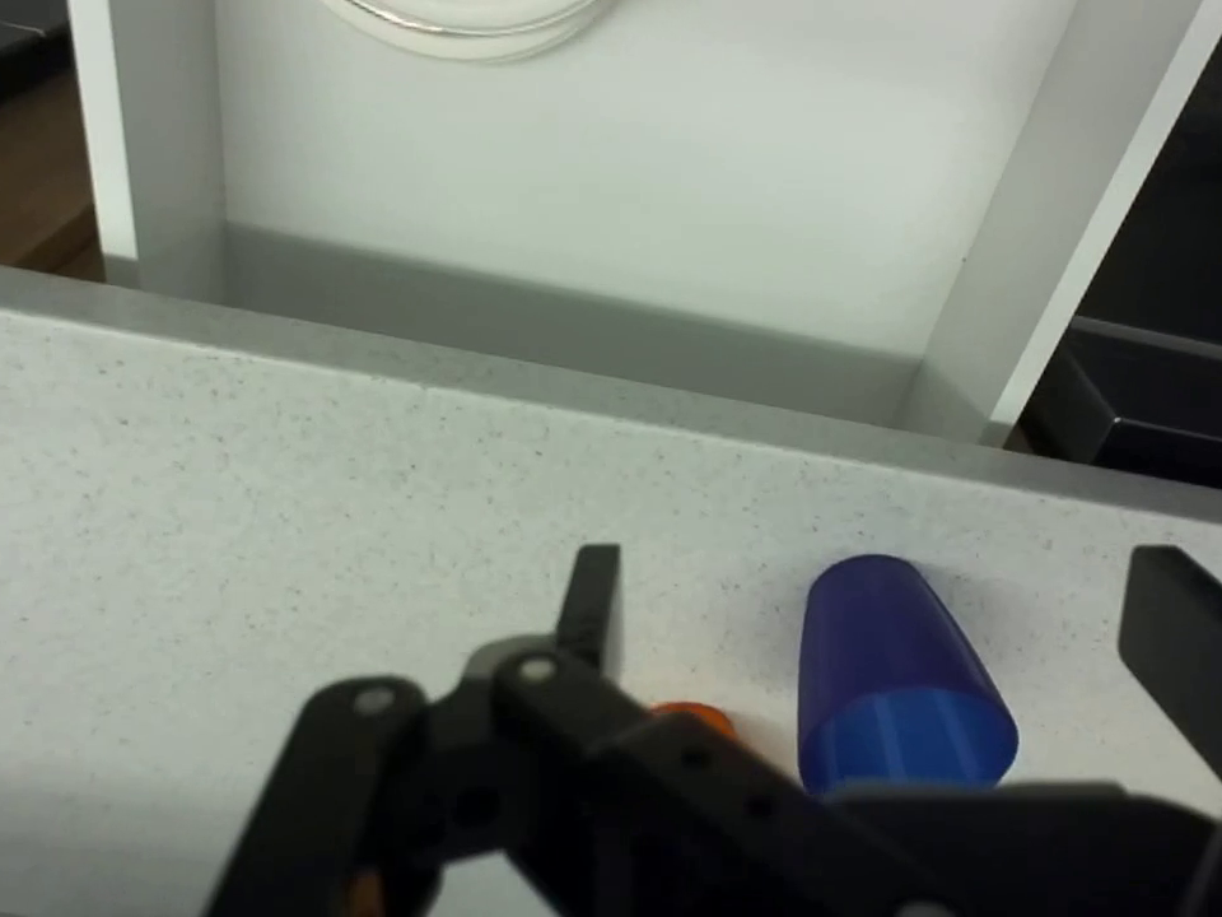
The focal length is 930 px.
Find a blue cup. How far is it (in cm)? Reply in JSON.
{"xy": [904, 715], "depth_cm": 31.8}
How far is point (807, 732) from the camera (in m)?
0.322
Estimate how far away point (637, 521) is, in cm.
36.3
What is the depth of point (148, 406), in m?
0.334
